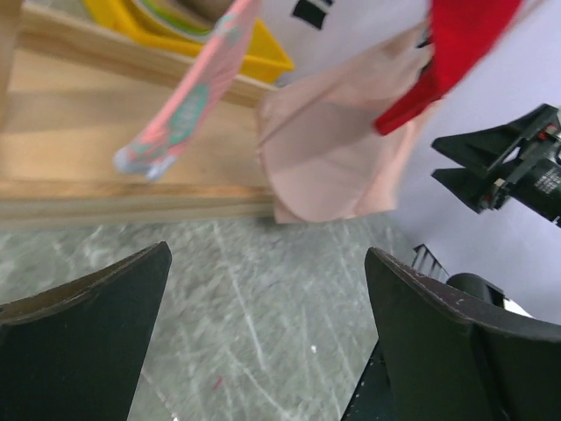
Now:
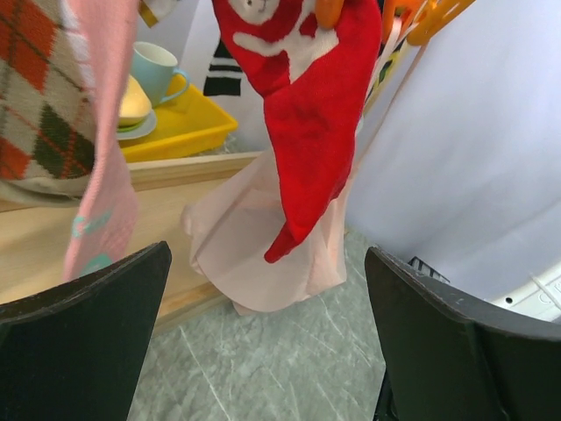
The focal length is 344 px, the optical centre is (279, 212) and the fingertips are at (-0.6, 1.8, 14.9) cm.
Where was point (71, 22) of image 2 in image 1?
out of view
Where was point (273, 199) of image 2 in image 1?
[365, 98]
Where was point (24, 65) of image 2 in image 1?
out of view
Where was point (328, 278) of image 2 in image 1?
[381, 200]
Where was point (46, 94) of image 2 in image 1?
out of view
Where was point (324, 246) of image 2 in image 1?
[391, 162]
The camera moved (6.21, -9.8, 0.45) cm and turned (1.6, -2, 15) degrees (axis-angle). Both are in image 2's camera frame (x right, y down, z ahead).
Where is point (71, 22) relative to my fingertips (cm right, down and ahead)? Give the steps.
Match in image 1: out of view, so can't triangulate
Depth ≈ 16.3 cm
Right of the camera ≈ -10.0 cm
Down from the camera ≈ -9.1 cm
Offset = (right, down, depth) − fingertips = (-10.0, -9.1, 16.3) − (-0.6, 1.8, 14.9) = (-9.4, -10.9, 1.4) cm
Between the fingers? no
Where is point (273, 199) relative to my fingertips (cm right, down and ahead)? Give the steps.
Match in image 1: (365, 98)
Lens distortion: small
Corrected for the turn = (365, 98) rotated by (-1.6, 2, -15) degrees = (346, 88)
Parallax in y = 88 − 199 = -111 px
Pixels from centre = 88 − 212 = -124 px
Depth = (focal length × move down − pixels from centre × move ahead) / parallax = (344 × (-9.8) − (-124) × 0.45) / (-111) = (-3371.2 − (-55.8)) / (-111) = -3315.4 / (-111) = 29.9 cm
Right of the camera = (x − centre x) × depth / focal length = (273 − 279) × 29.9 / 344 = -0.5 cm
Down from the camera = (y − centre y) × depth / focal length = (199 − 212) × 29.9 / 344 = -1.1 cm
Offset = (right, down, depth) − fingertips = (-0.5, -1.1, 29.9) − (-0.6, 1.8, 14.9) = (0.1, -2.9, 15.0) cm
Between the fingers? no
